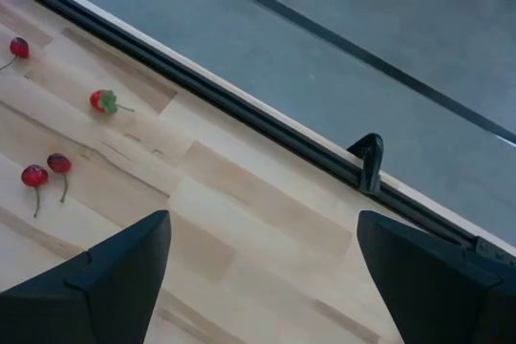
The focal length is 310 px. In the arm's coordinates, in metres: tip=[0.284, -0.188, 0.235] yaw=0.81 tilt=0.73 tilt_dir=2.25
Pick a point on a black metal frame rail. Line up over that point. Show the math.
Black metal frame rail: pixel (255, 114)
Where the gripper would land: (227, 265)
Gap right in the image ≈ 0.030 m
Gap up in the image ≈ 0.180 m
Image right, in the arm's axes = (cos(yaw), sin(yaw)) = (cos(0.81), sin(0.81)) = (0.689, 0.724)
Image up, in the arm's axes = (-sin(yaw), cos(yaw)) = (-0.724, 0.689)
Move = gap right * image right + gap up * image up = 0.030 * (0.689, 0.724) + 0.180 * (-0.724, 0.689) = (-0.110, 0.146) m
Goal = tip + move = (0.284, -0.188) + (-0.110, 0.146) = (0.174, -0.042) m
Distance to move = sqrt((-0.110)^2 + 0.146^2) = 0.183 m
Lined up to begin with (within 0.02 m)? 0.183 >= 0.02, so no
